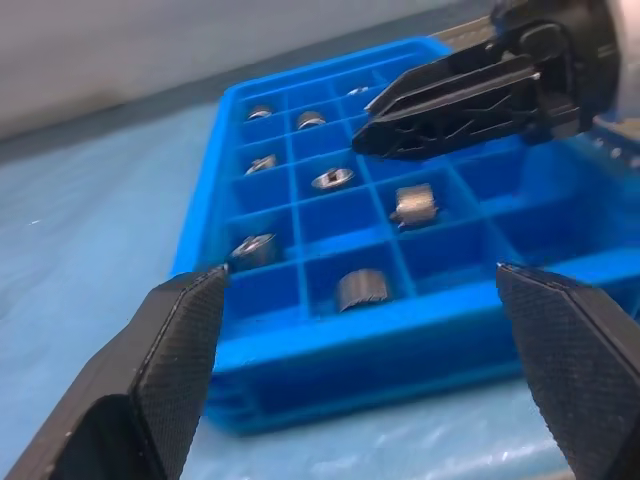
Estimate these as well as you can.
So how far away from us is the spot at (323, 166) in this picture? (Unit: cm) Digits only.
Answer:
30.4
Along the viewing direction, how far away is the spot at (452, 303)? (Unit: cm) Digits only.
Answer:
14.3
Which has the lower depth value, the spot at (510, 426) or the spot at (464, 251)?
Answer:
spot at (510, 426)
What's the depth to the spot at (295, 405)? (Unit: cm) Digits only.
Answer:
17.0
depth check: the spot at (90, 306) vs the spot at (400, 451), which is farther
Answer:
spot at (90, 306)
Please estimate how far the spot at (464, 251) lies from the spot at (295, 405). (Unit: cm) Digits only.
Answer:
12.3
